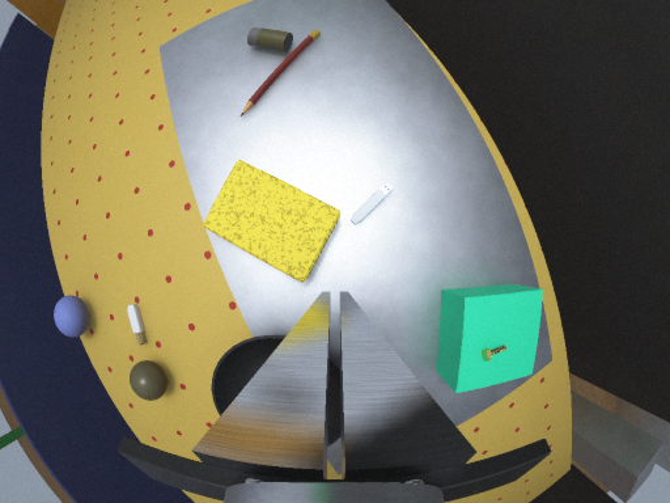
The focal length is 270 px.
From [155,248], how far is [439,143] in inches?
13.37

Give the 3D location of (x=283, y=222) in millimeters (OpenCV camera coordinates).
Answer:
(-45, -25, 229)

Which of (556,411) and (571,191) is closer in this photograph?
(556,411)

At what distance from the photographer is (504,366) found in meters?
0.210

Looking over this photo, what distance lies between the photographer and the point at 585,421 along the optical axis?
0.630 meters

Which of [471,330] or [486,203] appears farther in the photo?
[486,203]

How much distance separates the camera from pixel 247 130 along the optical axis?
0.260 metres

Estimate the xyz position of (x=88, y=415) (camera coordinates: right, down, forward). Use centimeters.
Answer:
(-46.0, 30.6, 28.0)

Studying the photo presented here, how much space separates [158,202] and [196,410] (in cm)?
25.5

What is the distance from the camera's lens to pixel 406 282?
0.263 meters

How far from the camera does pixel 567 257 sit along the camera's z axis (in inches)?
18.01

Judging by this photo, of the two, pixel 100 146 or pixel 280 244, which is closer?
pixel 280 244

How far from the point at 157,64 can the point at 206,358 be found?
401 millimetres

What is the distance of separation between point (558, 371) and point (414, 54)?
1.572 feet

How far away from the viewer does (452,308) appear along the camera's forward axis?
23.4 centimetres

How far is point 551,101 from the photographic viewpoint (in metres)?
0.319

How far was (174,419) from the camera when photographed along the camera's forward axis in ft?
0.855
